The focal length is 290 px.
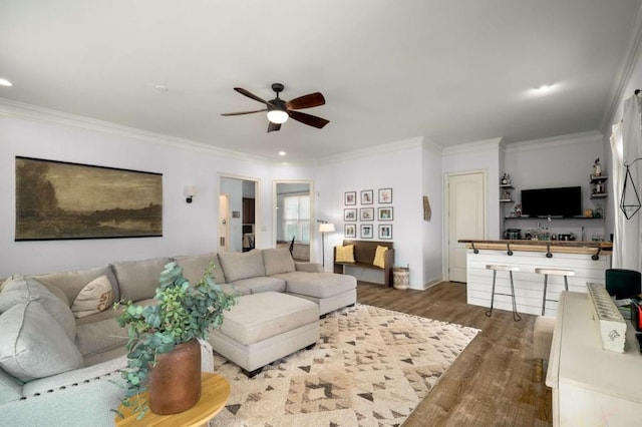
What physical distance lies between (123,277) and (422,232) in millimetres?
4572

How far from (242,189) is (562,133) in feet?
26.2

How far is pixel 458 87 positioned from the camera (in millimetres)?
3244

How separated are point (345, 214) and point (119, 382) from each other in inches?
213

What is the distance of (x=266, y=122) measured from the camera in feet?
14.3

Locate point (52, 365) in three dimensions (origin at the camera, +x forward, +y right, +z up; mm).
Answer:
(1238, -1135, -643)

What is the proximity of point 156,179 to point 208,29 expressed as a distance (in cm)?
326

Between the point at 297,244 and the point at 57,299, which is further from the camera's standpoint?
the point at 297,244

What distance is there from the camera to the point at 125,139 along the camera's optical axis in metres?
4.52

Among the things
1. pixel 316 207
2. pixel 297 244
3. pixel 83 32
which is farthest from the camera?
pixel 297 244

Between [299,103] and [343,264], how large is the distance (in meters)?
3.93

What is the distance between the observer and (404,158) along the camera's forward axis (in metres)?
5.51

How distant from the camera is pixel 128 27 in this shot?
2.23m

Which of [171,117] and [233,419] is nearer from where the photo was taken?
[233,419]

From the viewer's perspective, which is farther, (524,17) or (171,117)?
(171,117)

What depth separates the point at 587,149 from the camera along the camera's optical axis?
197 inches

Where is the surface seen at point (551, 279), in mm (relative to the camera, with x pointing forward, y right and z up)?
(3820, 3003, -857)

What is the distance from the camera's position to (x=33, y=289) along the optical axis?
5.99 feet

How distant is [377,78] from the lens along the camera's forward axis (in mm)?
3018

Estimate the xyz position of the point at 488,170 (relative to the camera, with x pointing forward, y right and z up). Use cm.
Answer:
(549, 313, 80)

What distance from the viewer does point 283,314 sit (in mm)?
2656

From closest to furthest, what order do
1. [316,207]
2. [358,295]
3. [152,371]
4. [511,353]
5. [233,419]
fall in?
[152,371] < [233,419] < [511,353] < [358,295] < [316,207]

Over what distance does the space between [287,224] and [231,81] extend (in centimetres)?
779
